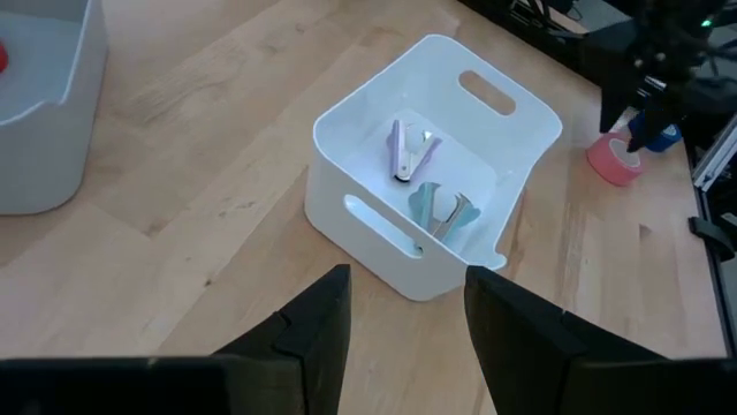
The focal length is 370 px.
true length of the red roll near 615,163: 6.1 centimetres
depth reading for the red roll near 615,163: 42.1 centimetres
